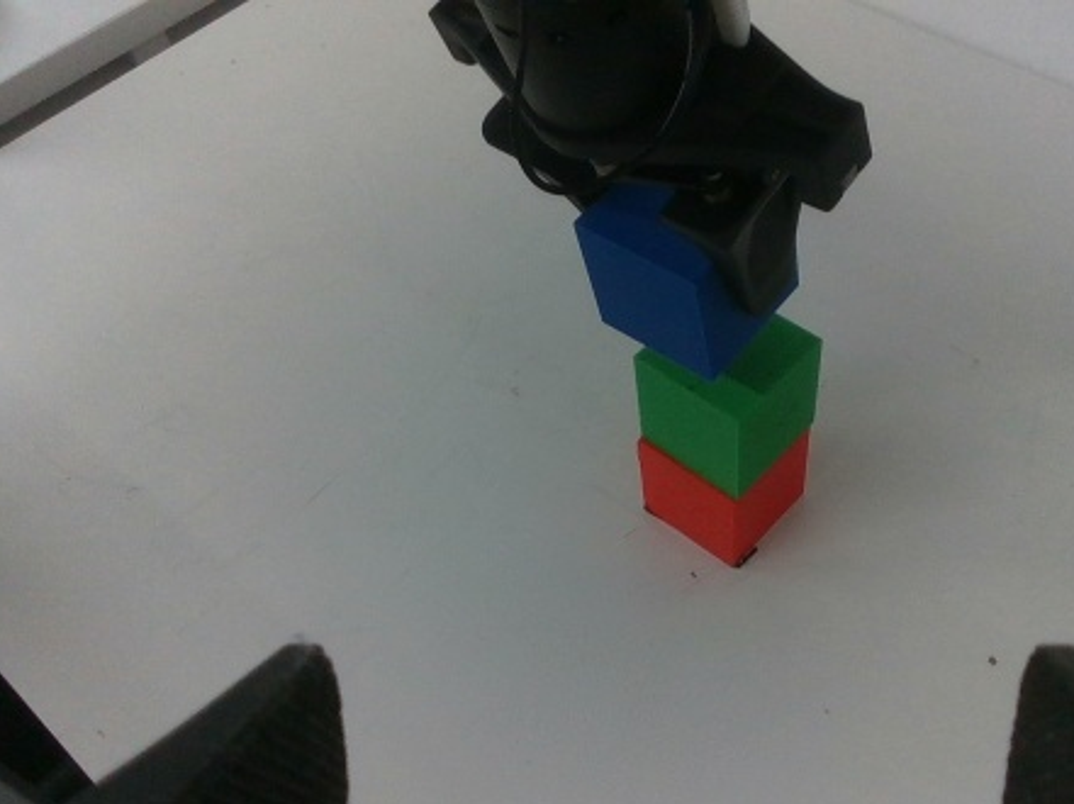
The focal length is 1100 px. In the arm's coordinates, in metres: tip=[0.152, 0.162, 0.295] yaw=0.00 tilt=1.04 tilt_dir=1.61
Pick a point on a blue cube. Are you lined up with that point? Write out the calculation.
Blue cube: pixel (670, 276)
Spot straight below the gripper: below the picture
Gap right in the picture ≈ 0.001 m
Gap up in the picture ≈ 0.194 m
Picture right, in the arm's axes = (cos(yaw), sin(yaw)) = (cos(0.00), sin(0.00)) = (1.000, 0.000)
Picture up, in the arm's axes = (-sin(yaw), cos(yaw)) = (0.000, 1.000)
Move = gap right · picture right + gap up · picture up = 0.001 · (1.000, 0.000) + 0.194 · (0.000, 1.000) = (0.001, 0.194) m
Target = tip + move = (0.152, 0.162) + (0.001, 0.194) = (0.153, 0.356) m
Length of the move = √(0.001² + 0.194²) = 0.194 m
Lined up (within 0.02 m)? 0.194 ≥ 0.02, so no
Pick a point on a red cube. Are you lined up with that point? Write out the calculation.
Red cube: pixel (719, 503)
Spot straight below the gripper: below the picture
Gap right in the picture ≈ 0.017 m
Gap up in the picture ≈ 0.202 m
Picture right, in the arm's axes = (cos(yaw), sin(yaw)) = (cos(0.00), sin(0.00)) = (1.000, 0.000)
Picture up, in the arm's axes = (-sin(yaw), cos(yaw)) = (0.000, 1.000)
Move = gap right · picture right + gap up · picture up = 0.017 · (1.000, 0.000) + 0.202 · (0.000, 1.000) = (0.017, 0.202) m
Target = tip + move = (0.152, 0.162) + (0.017, 0.202) = (0.169, 0.364) m
Length of the move = √(0.017² + 0.202²) = 0.203 m
Lined up (within 0.02 m)? 0.203 ≥ 0.02, so no
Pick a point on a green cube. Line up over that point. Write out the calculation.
Green cube: pixel (731, 408)
Spot straight below the gripper: below the picture
Gap right in the picture ≈ 0.020 m
Gap up in the picture ≈ 0.200 m
Picture right, in the arm's axes = (cos(yaw), sin(yaw)) = (cos(0.00), sin(0.00)) = (1.000, 0.000)
Picture up, in the arm's axes = (-sin(yaw), cos(yaw)) = (0.000, 1.000)
Move = gap right · picture right + gap up · picture up = 0.020 · (1.000, 0.000) + 0.200 · (0.000, 1.000) = (0.020, 0.200) m
Target = tip + move = (0.152, 0.162) + (0.020, 0.200) = (0.172, 0.362) m
Length of the move = √(0.020² + 0.200²) = 0.201 m
Already lined up (within 0.02 m)? 0.201 ≥ 0.02, so no
